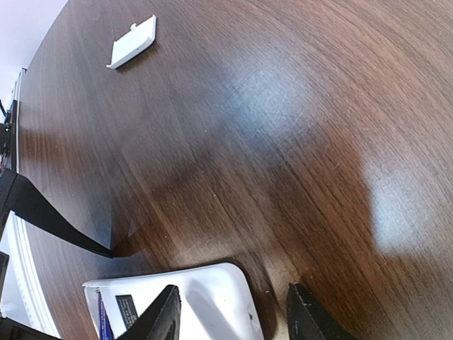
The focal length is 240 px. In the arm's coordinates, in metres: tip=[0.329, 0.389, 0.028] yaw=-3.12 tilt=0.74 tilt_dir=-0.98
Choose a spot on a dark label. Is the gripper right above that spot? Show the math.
Dark label: at (124, 301)
Going straight down, the gripper lands at: (236, 295)
Offset right in the picture: about -0.069 m
Offset up in the picture: about -0.017 m
Picture right, in the arm's axes = (cos(yaw), sin(yaw)) = (cos(-3.12), sin(-3.12)) = (-1.000, -0.022)
Picture up, in the arm's axes = (-sin(yaw), cos(yaw)) = (0.022, -1.000)
Move = offset right * picture right + offset up * picture up = -0.069 * (-1.000, -0.022) + (-0.017) * (0.022, -1.000) = (0.069, 0.019) m
Target = tip + move = (0.329, 0.389) + (0.069, 0.019) = (0.398, 0.408) m
Distance to move = sqrt(0.069^2 + 0.019^2) = 0.072 m
Lined up (within 0.02 m)? 0.072 >= 0.02, so no
